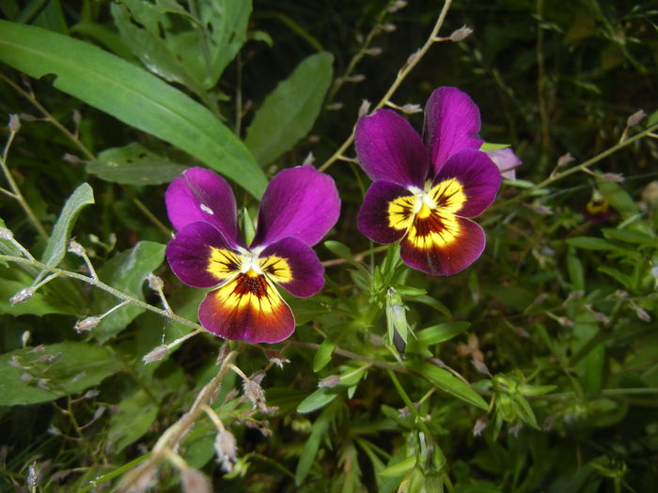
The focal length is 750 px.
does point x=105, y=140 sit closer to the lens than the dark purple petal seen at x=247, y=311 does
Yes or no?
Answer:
No.
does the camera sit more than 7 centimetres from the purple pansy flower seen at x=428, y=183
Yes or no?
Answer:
Yes.
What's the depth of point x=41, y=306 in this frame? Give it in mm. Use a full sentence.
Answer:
From where the picture was taken, point x=41, y=306 is about 128 millimetres away.
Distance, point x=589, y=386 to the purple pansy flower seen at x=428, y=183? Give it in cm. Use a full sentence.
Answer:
The direct distance between point x=589, y=386 and the purple pansy flower seen at x=428, y=183 works out to 5.6 centimetres.
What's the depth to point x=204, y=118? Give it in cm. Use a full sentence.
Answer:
The estimated depth of point x=204, y=118 from the camera is 13.9 centimetres.
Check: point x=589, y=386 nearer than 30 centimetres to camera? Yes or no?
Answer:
Yes.
